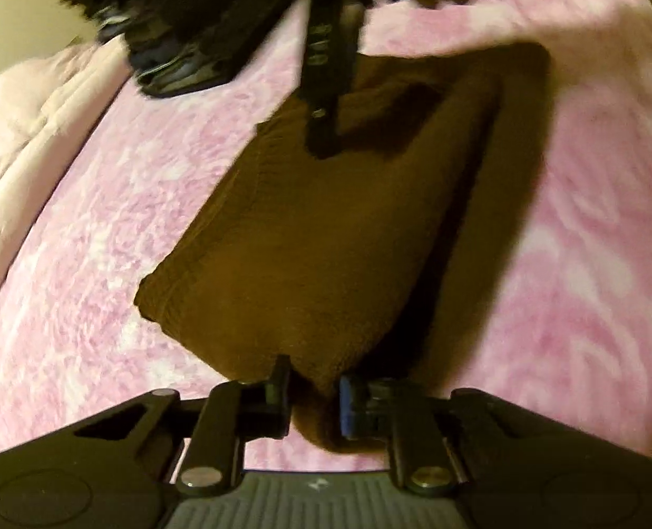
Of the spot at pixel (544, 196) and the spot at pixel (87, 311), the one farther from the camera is the spot at pixel (87, 311).
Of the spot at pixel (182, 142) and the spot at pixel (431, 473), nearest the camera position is the spot at pixel (431, 473).
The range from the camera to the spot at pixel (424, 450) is 0.069 m.
